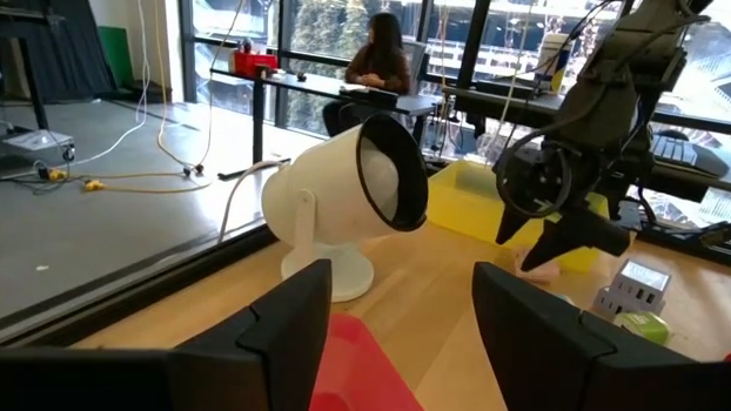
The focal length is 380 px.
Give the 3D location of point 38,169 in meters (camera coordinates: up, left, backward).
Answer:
(0.258, 2.358, -2.714)

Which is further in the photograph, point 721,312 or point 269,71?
point 269,71

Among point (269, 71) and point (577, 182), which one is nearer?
point (577, 182)

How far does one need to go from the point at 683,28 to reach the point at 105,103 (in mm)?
5601

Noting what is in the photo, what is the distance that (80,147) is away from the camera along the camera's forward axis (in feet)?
10.616

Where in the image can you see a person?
(380,54)

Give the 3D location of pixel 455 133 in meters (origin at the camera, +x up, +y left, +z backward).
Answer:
(0.509, -0.636, -2.693)

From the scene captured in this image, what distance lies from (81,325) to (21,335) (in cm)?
3.7

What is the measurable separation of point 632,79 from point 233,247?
0.465m

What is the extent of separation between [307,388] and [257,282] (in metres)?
0.346

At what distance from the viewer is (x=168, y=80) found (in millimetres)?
4415

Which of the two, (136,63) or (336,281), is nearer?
(336,281)

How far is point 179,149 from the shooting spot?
348.9 cm

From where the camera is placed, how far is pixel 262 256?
45.7 cm

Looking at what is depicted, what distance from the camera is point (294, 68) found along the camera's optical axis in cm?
368.7

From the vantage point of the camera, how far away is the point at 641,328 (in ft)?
1.207

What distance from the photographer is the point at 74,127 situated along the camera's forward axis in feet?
12.148

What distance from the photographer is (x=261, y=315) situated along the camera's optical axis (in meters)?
0.071
